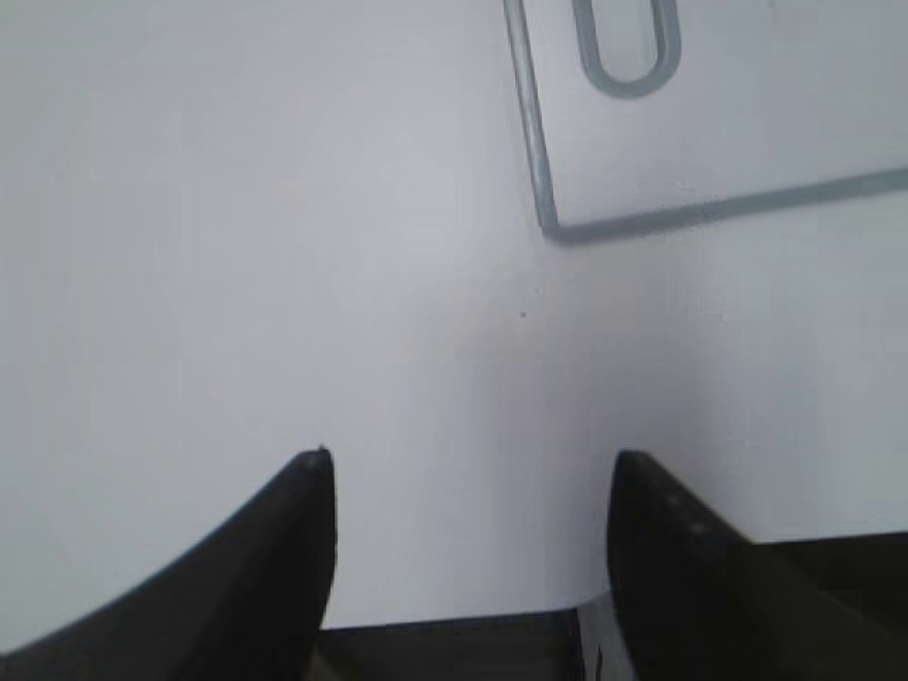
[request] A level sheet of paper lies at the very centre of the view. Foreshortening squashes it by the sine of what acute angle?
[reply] 78 deg.
